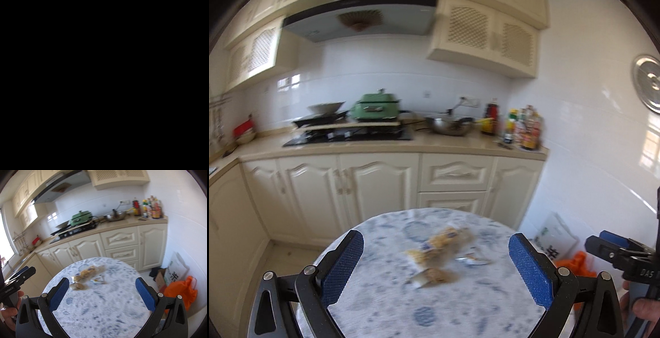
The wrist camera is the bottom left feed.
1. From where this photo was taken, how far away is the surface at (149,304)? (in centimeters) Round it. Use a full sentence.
The distance between the lens and the surface at (149,304) is 6 cm.
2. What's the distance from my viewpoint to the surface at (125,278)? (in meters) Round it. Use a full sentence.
In this image, the depth of the surface at (125,278) is roughly 0.32 m.
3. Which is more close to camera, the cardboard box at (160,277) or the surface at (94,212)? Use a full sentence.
Looking at the cardboard box at (160,277) and the surface at (94,212), the camera sits closer to the cardboard box at (160,277).
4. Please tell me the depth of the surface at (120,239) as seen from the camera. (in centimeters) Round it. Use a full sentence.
In camera coordinates, the surface at (120,239) has a depth of 82 cm.
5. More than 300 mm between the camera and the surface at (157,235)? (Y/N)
Y
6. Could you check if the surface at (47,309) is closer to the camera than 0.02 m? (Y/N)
N
